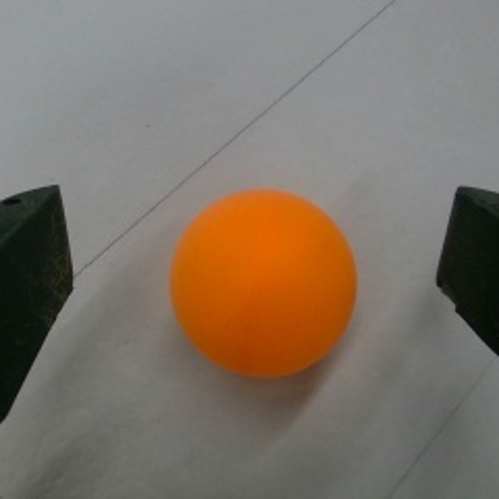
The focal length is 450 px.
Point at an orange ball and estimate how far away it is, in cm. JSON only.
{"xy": [263, 281], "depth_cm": 8.3}
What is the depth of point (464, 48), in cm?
14.5
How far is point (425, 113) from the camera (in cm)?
13.7
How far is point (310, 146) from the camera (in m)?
0.13
